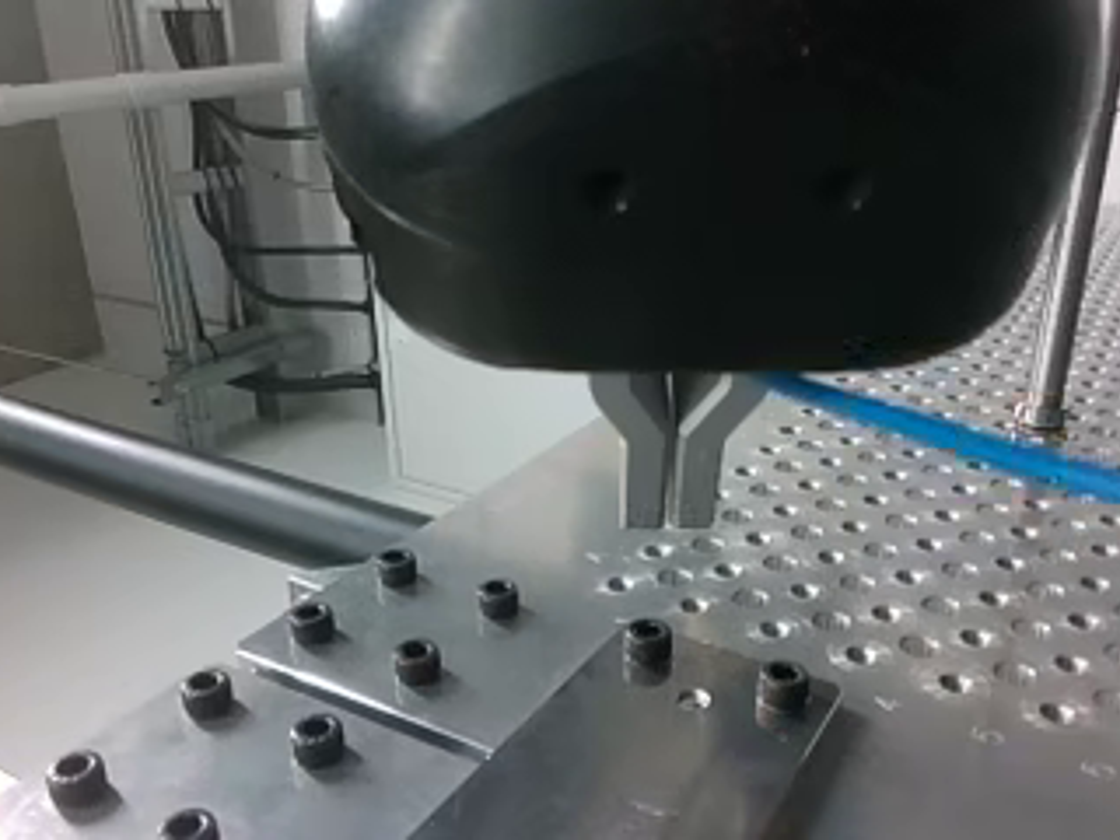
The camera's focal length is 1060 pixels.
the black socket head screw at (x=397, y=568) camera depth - 26 centimeters
